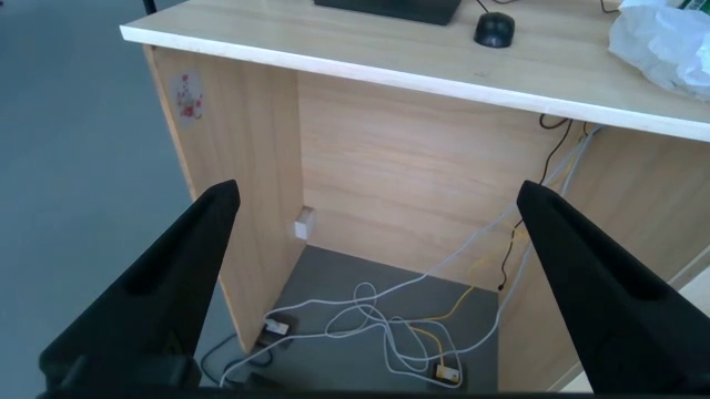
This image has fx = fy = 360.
pixel (42, 247) depth from viewpoint - 134.2 cm
depth at pixel (374, 131) - 98.7 cm
pixel (156, 183) depth estimate - 156.7 cm
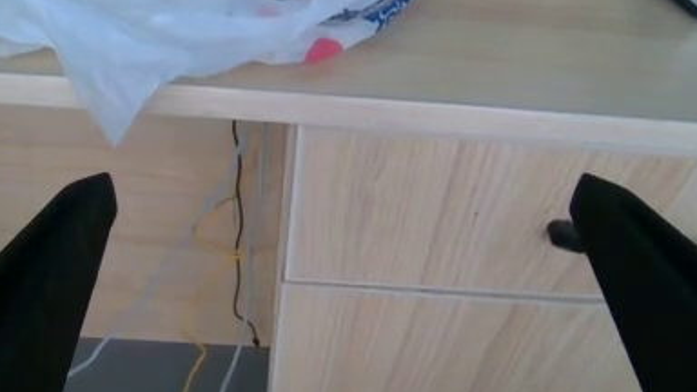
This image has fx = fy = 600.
pixel (561, 265) depth from viewpoint - 41.0 cm
depth at pixel (231, 333) - 118.0 cm
pixel (485, 13) depth estimate - 41.3 cm
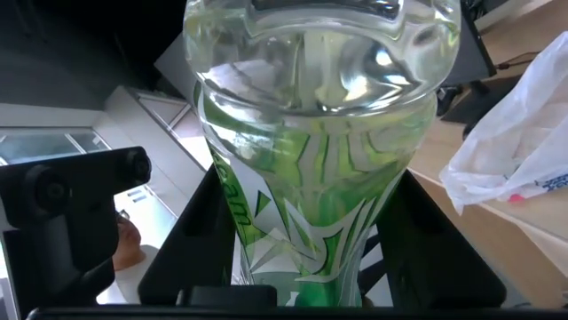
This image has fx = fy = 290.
pixel (523, 197) depth from viewpoint - 45.9 cm
depth at pixel (549, 164) - 42.3 cm
pixel (540, 85) depth estimate - 54.0 cm
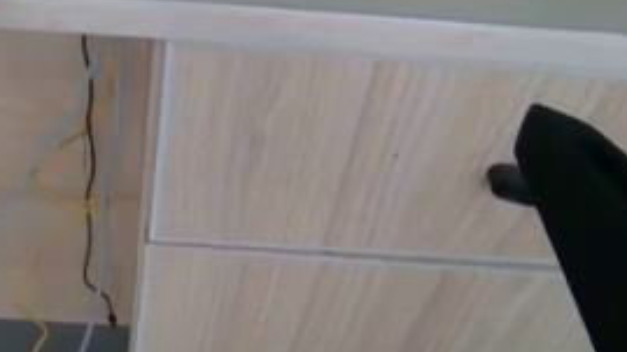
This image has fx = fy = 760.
pixel (618, 238) depth from viewpoint - 11.4 cm
depth at pixel (367, 257) - 43.1 cm
pixel (171, 127) depth estimate - 34.9 cm
